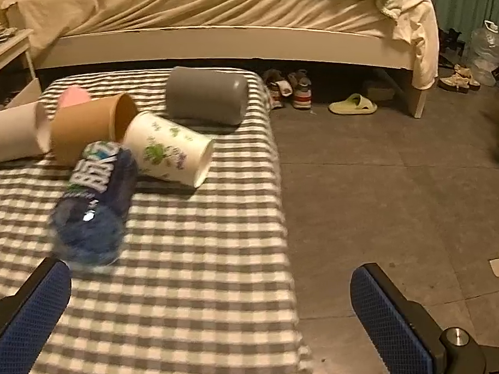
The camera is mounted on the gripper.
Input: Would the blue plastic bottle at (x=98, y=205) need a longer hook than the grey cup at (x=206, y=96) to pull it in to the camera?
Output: no
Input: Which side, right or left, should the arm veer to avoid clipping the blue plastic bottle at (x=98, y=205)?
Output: right
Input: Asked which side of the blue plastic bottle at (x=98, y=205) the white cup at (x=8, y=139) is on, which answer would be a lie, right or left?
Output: right
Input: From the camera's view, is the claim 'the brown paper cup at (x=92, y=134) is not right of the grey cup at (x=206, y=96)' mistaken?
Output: no
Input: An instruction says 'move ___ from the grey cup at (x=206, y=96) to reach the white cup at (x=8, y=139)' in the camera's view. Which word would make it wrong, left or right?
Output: right
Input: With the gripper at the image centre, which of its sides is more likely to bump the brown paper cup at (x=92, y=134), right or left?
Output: left
